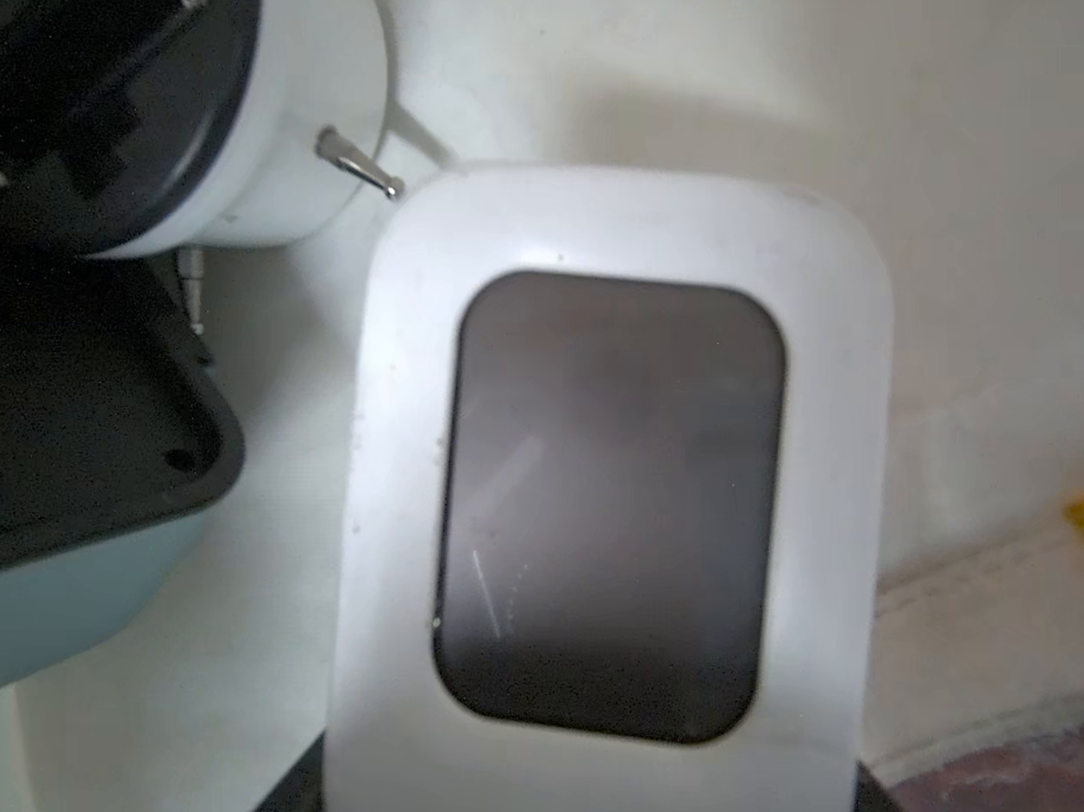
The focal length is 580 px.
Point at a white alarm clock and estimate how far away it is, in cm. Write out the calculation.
Pixel: (613, 508)
Edges: (344, 530), (874, 575)
Size in pixels = √((874 − 344)² + (575 − 530)²) = 532 px
Physical size ≈ 6.5 cm
Distance = focal length × physical size / size in pixels = 580 × 6.5 / 532 = 7.1 cm
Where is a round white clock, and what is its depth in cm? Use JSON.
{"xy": [263, 85], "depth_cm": 8.5}
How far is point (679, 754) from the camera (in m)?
0.069
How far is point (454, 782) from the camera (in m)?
0.071
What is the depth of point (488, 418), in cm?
7.3
